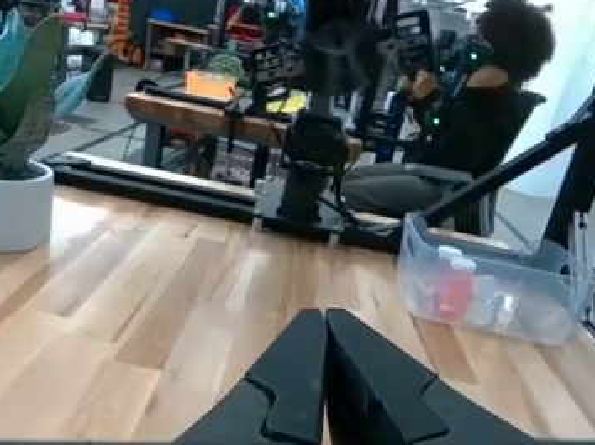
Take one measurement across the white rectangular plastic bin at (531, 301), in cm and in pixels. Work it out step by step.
Actual size ≈ 21.3 cm
Edge pixels: (399, 263), (590, 302)
Size in pixels = √((590 − 399)² + (302 − 263)²) = 195 px
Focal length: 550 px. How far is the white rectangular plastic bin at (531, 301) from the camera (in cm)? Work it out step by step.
Depth = focal length × actual size ÷ size in pixels = 550 × 21.3 ÷ 195 = 60.1 cm
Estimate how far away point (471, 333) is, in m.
0.587
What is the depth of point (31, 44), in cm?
46.0
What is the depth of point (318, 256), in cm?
71.9
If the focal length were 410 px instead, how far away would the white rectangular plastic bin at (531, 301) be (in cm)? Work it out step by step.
Depth = focal length × actual size ÷ size in pixels = 410 × 21.3 ÷ 195 = 44.8 cm
